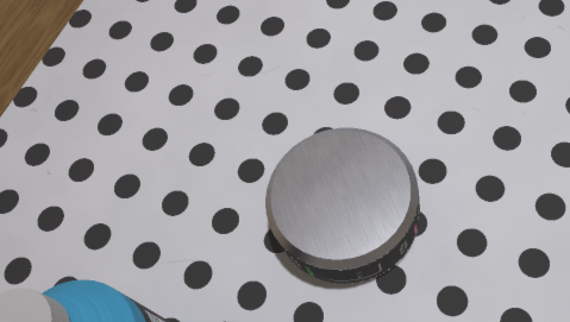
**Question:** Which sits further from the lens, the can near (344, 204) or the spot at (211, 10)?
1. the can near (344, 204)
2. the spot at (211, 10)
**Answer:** 2. the spot at (211, 10)

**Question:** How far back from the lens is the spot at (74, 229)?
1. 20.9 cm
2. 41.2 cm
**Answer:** 2. 41.2 cm

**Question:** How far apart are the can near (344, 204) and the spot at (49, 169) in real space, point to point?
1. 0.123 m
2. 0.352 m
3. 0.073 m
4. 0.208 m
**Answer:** 4. 0.208 m

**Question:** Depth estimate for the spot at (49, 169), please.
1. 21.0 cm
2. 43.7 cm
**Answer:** 2. 43.7 cm

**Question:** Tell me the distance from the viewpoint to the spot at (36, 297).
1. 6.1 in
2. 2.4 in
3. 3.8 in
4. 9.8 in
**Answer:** 4. 9.8 in

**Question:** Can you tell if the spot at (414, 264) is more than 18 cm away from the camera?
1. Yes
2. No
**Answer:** 1. Yes

